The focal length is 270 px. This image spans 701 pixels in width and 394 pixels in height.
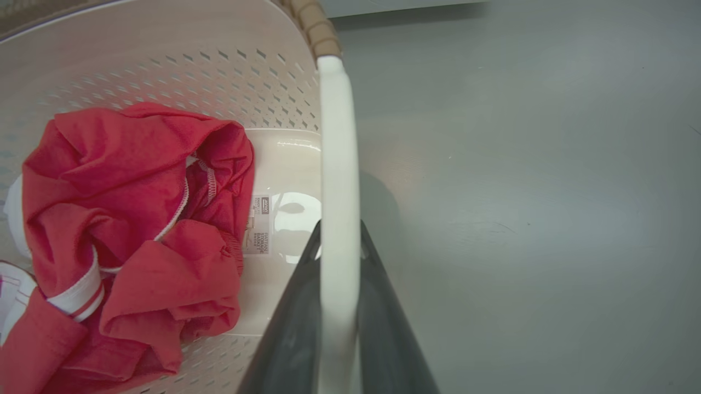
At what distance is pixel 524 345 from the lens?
0.248 m

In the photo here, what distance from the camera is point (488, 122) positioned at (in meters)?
0.275

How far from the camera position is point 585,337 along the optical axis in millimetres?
225

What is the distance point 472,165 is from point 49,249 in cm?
33.6

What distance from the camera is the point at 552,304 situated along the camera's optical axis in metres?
0.247

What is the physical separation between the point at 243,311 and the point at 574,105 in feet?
1.180

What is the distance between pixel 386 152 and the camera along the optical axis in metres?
0.288

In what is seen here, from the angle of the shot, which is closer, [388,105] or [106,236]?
[106,236]

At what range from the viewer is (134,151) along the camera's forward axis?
18.3 centimetres

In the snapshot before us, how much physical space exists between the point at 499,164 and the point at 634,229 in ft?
0.429

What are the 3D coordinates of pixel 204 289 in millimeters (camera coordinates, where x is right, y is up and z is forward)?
(-96, -47, 177)

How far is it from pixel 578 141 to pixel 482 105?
0.095 m

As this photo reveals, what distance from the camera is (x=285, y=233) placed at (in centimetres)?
23.3

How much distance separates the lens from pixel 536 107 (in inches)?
10.40

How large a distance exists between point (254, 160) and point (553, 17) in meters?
0.330

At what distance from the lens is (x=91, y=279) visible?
0.513 feet

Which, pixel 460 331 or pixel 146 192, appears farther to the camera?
pixel 460 331

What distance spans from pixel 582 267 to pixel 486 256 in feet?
0.276

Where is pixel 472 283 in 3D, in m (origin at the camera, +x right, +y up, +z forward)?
(0.122, -0.066, 0.267)

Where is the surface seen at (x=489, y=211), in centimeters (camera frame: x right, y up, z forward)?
(14.0, 0.6, 26.9)

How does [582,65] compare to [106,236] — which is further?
[582,65]
